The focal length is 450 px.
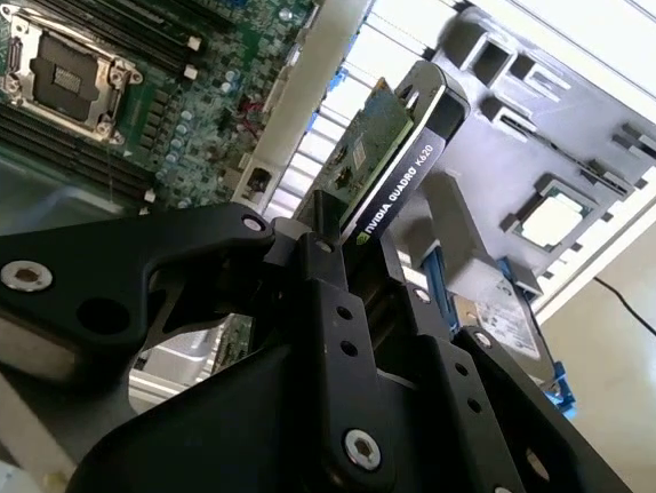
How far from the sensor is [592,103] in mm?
360

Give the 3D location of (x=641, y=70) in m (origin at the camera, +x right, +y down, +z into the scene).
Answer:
(0.247, -0.139, 0.350)

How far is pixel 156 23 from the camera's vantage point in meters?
0.319

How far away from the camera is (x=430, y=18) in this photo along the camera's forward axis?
1.097 ft

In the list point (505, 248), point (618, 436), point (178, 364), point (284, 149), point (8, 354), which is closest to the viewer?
point (8, 354)

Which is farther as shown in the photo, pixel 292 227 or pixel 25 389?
pixel 292 227

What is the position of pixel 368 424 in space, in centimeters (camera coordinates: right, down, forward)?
(0.6, 2.6, 6.7)

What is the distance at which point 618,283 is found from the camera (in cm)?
155.4

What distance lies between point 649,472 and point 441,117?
111.70 inches

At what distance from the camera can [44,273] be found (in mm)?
67

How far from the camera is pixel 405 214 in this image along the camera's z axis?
1.384 ft

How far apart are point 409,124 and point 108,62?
29.8 centimetres

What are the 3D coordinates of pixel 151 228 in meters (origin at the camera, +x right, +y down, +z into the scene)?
(-0.034, -0.004, 0.088)

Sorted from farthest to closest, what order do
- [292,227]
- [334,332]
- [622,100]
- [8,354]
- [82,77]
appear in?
[622,100], [82,77], [292,227], [334,332], [8,354]

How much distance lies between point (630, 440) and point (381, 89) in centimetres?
253.0

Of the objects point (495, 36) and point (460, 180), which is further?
point (460, 180)

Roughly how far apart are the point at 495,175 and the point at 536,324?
5.33 inches

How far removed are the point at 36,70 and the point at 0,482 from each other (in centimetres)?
117.3

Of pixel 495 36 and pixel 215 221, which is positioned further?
pixel 495 36

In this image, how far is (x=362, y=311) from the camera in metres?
0.095

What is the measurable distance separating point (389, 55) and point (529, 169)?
0.158 metres

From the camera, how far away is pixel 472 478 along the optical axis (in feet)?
0.217

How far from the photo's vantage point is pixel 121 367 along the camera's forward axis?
0.217 ft
